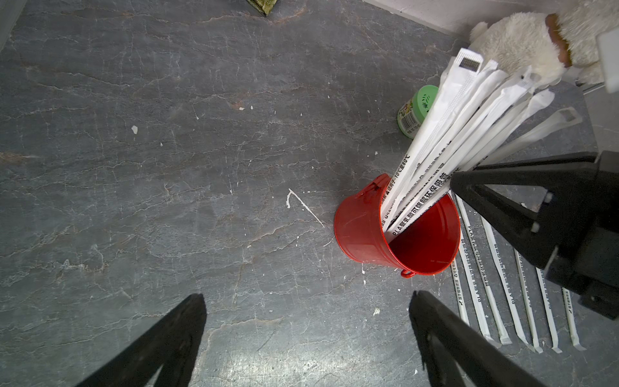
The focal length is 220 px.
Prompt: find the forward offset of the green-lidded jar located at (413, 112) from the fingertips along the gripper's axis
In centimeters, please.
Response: Around 28.6cm to go.

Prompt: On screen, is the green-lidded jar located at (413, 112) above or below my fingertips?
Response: The green-lidded jar located at (413, 112) appears above the fingertips in the frame.

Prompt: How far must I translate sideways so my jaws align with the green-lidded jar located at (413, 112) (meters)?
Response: Looks like 0.163m to the right.

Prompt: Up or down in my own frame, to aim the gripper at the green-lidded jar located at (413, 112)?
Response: Shift up.

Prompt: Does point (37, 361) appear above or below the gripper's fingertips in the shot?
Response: In the shot, point (37, 361) is below the gripper's fingertips.

